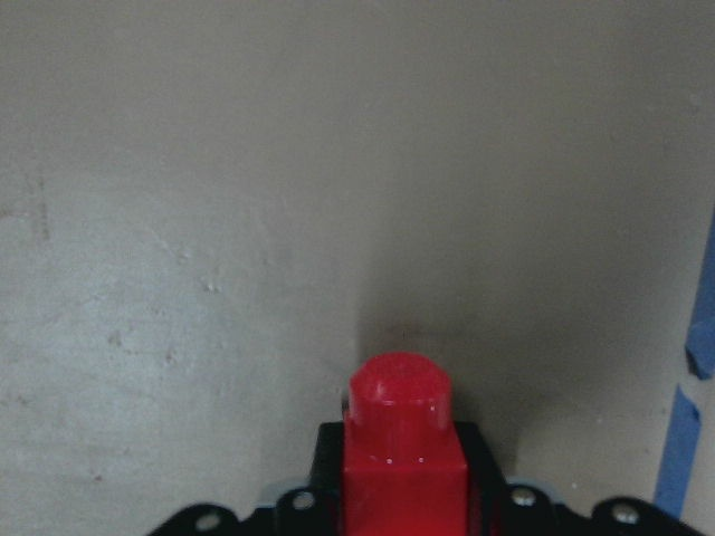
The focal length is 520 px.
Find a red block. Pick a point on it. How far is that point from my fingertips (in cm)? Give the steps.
Where the fingertips would meet: pixel (398, 455), depth ≈ 16.0 cm
Red block: pixel (403, 462), depth ≈ 12.8 cm
Ahead = object depth - fingertip depth = 12.8 - 16.0 = -3.2 cm
Right of the fingertips ≈ -0.1 cm
Down from the fingertips ≈ -1.0 cm
Distance = √(ahead² + right² + down²) = √((-3.2)² + (-0.1)² + (-1.0)²) = 3.4 cm
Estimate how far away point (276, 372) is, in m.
0.158
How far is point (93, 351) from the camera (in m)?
0.158
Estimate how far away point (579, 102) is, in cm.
13.9
